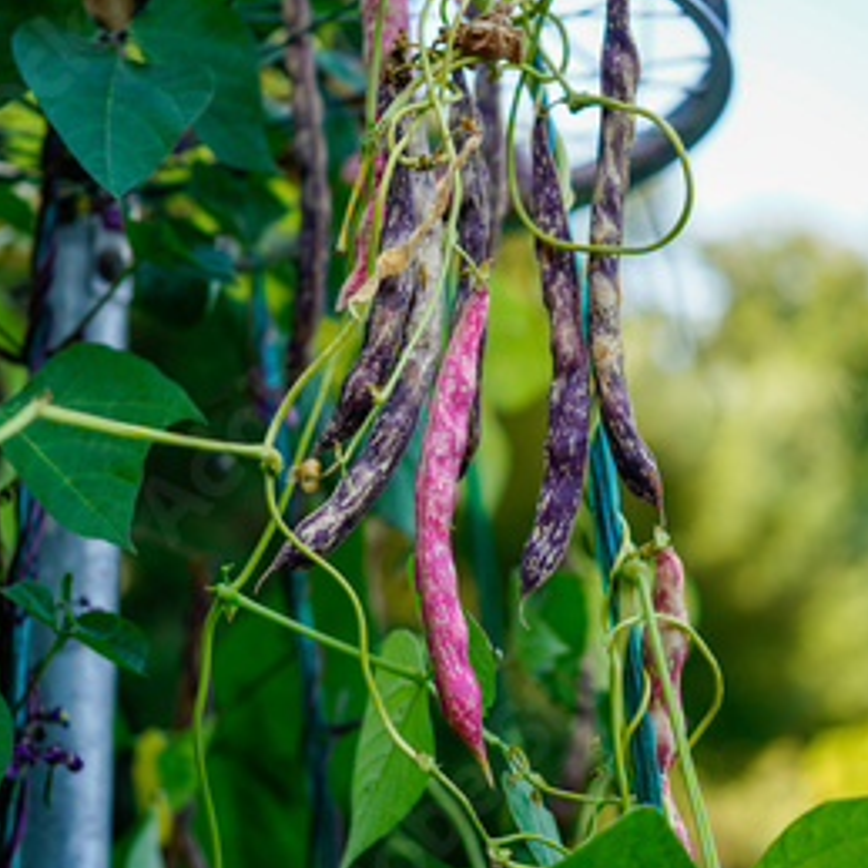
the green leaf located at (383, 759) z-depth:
50.3 centimetres
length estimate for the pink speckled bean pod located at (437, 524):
13.8 centimetres
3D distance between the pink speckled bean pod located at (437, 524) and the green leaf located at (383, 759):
10.0 centimetres
